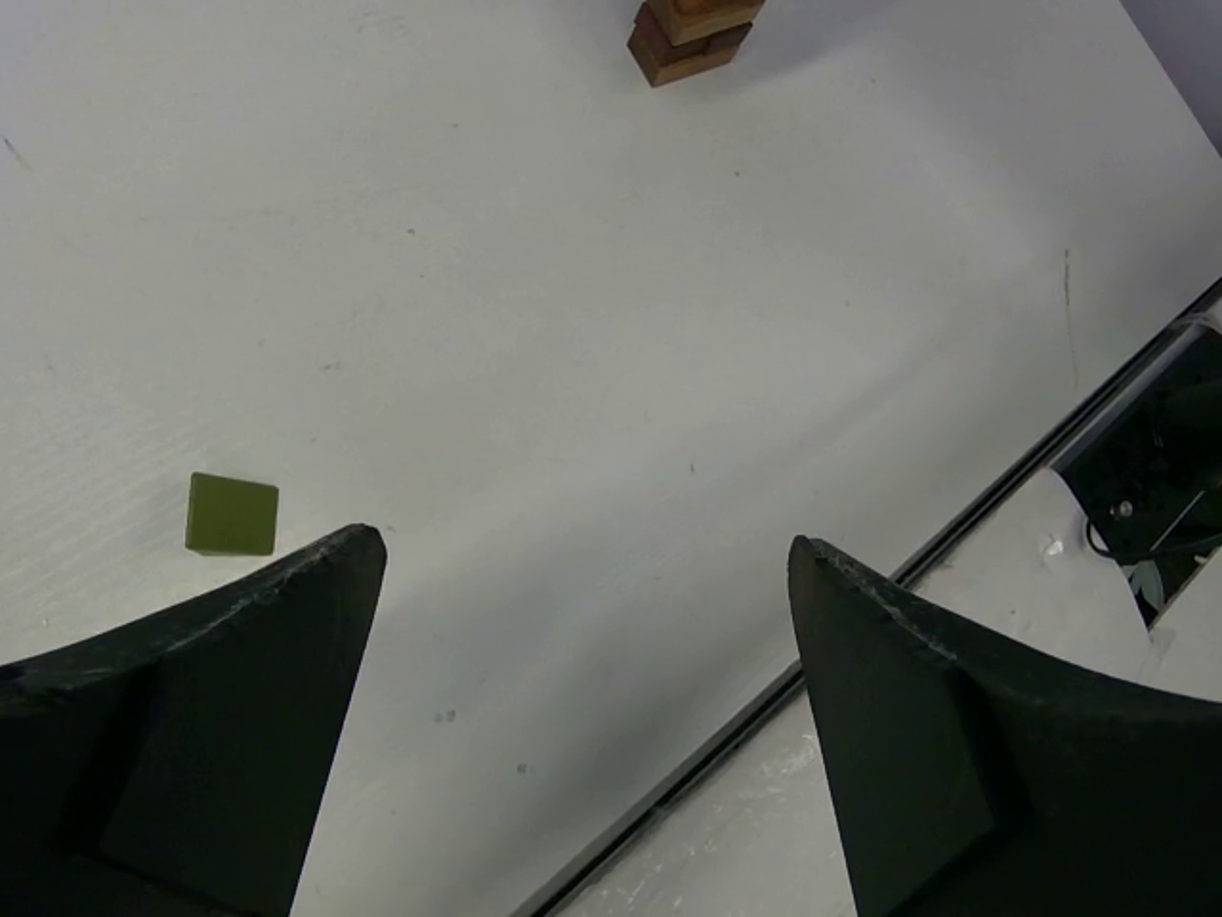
Input: Distance of the tower at column 692, row 35 from the lens?
Output: 394 mm.
Input: What's the grasp width for the loose olive-green block at column 231, row 514?
Output: 35 mm.
Input: Which one is less deep in the scene, the black rail at column 1070, row 440 or the loose olive-green block at column 231, row 514?
Output: The loose olive-green block.
